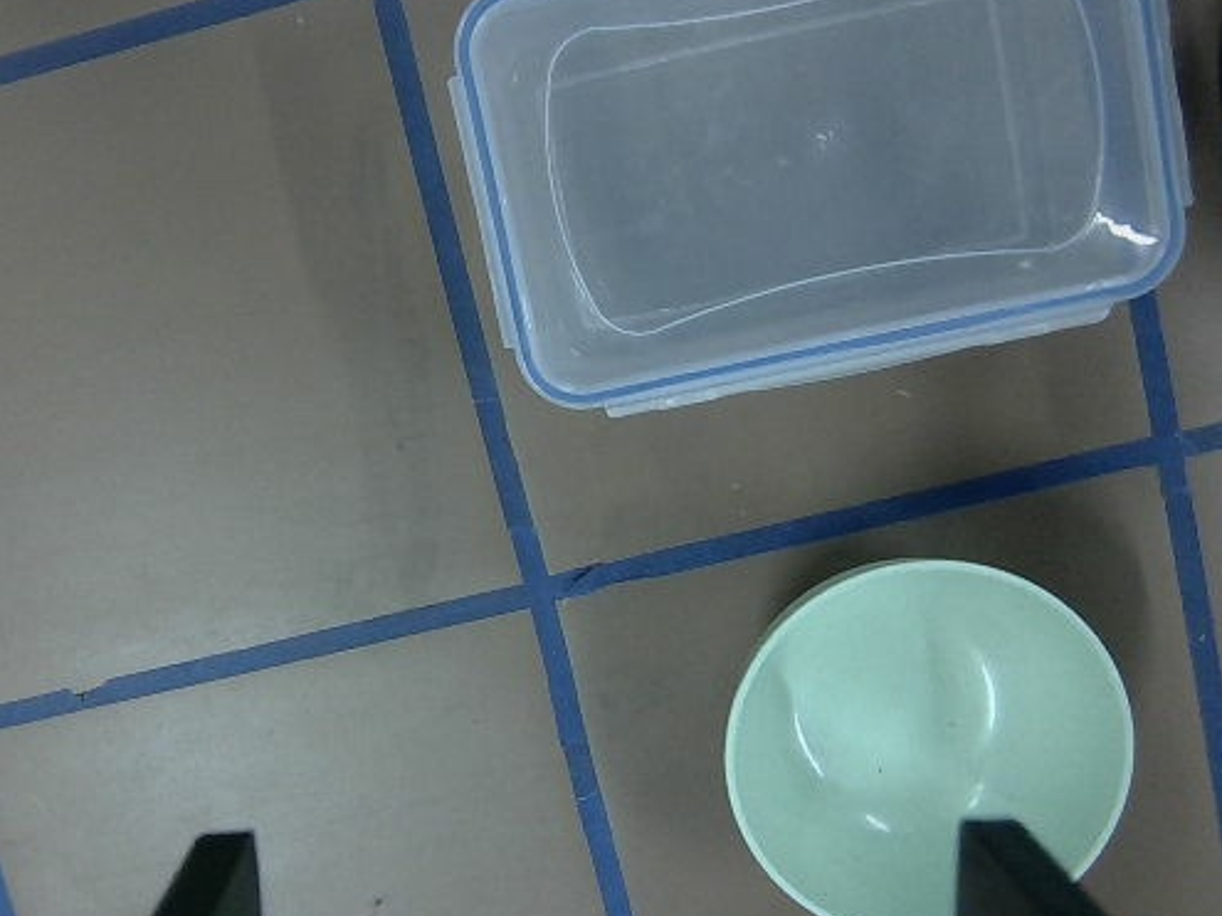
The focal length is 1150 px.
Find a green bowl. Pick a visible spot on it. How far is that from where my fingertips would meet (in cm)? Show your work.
Where the fingertips would meet: at (600, 850), depth ≈ 16.0 cm
Green bowl: at (931, 695), depth ≈ 43.6 cm
Forward = object depth - fingertip depth = 43.6 - 16.0 = 27.6 cm
Right of the fingertips ≈ 14.6 cm
Down from the fingertips ≈ 4.0 cm
Total distance = √(forward² + right² + down²) = √(27.6² + 14.6² + 4.0²) = 31.5 cm
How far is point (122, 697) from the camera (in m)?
0.456
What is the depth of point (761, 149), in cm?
36.1
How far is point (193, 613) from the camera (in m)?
0.450
